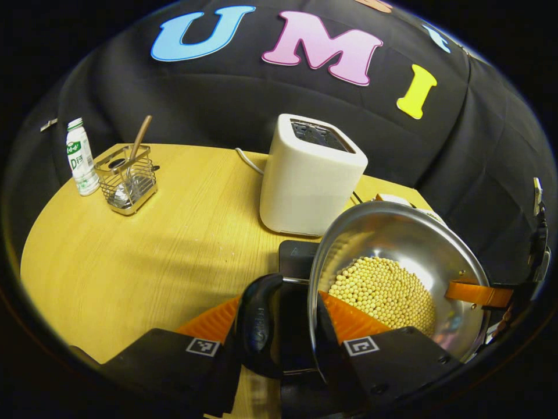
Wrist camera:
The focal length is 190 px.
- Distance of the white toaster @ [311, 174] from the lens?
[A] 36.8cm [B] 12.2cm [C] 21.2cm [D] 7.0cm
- [C] 21.2cm
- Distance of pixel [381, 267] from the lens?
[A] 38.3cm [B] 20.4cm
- [B] 20.4cm
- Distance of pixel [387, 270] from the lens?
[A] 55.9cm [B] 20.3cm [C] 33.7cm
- [B] 20.3cm
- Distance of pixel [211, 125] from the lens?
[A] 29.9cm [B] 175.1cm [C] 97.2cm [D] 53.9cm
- [D] 53.9cm
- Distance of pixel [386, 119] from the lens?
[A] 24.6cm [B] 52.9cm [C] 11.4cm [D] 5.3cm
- [B] 52.9cm
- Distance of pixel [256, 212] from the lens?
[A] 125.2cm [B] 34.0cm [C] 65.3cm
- [B] 34.0cm
